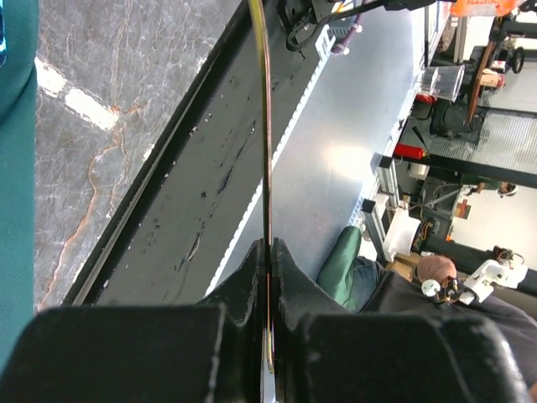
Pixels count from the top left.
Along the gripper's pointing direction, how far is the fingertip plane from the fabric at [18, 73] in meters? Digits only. 0.062
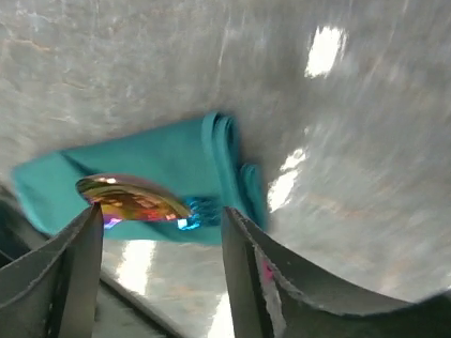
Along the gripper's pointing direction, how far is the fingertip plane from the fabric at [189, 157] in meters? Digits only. 0.113
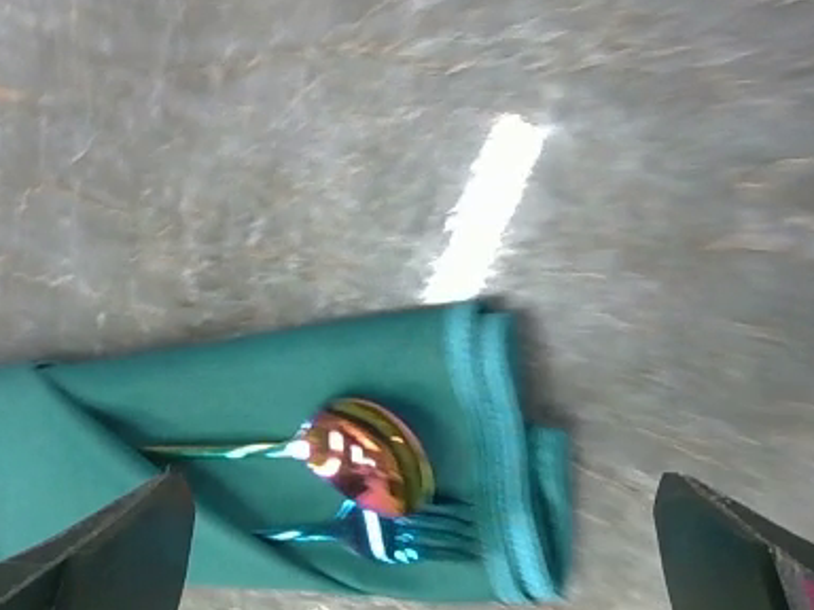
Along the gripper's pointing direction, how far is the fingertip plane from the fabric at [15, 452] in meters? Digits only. 0.101
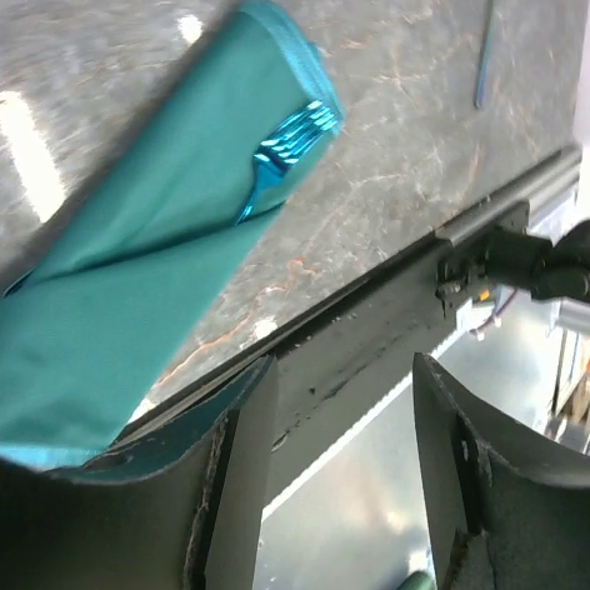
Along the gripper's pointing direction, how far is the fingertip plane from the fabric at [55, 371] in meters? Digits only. 0.030
